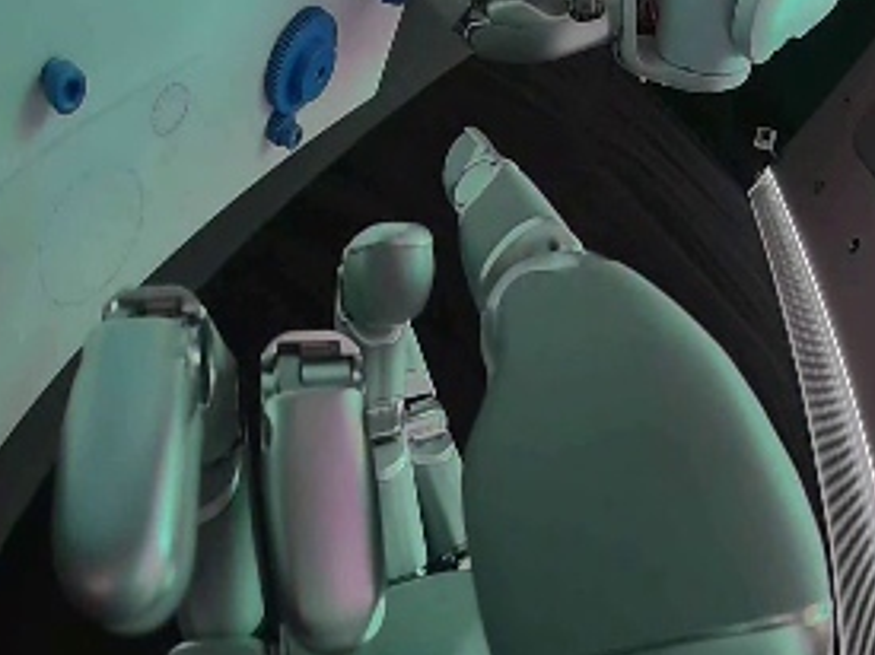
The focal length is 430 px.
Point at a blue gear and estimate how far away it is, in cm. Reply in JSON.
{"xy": [300, 71], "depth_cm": 23.3}
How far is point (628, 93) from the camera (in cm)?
216.4
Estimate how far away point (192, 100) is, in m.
0.175
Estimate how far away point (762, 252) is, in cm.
212.7
